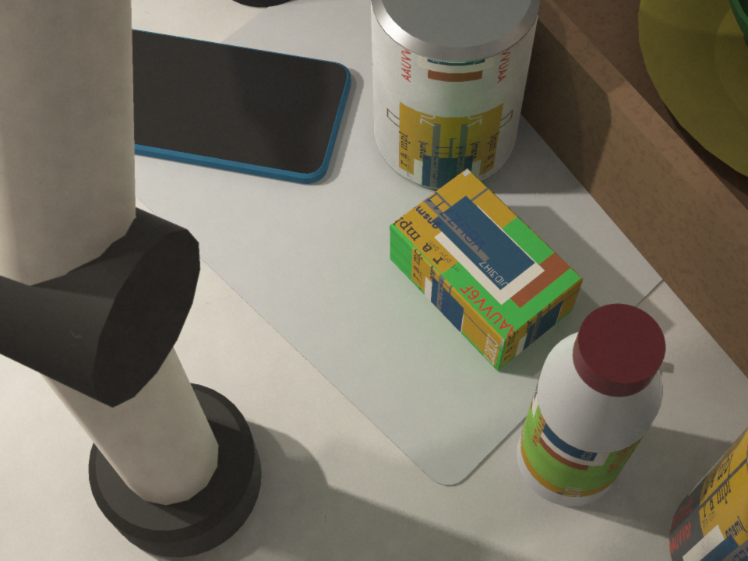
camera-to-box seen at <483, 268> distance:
19.1 in
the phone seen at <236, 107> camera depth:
22.1 in
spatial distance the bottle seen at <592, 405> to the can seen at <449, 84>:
6.3 in
